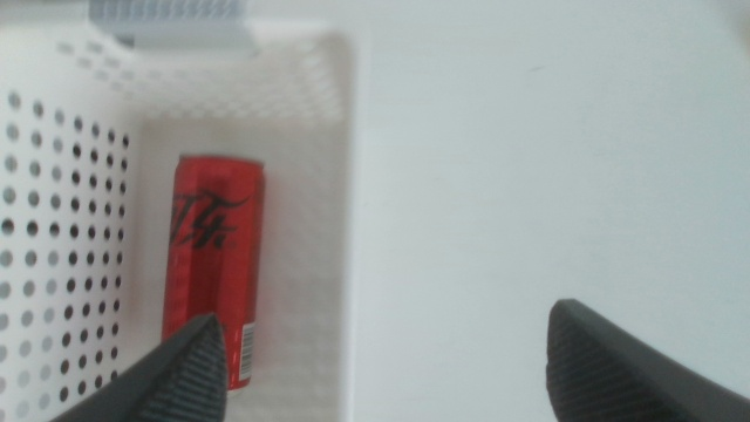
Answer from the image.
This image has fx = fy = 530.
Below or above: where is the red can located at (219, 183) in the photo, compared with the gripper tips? Above.
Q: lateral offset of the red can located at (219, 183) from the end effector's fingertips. Left: 9.1 centimetres.
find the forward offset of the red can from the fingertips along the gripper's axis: 18.6 centimetres.
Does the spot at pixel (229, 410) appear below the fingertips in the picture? Yes.
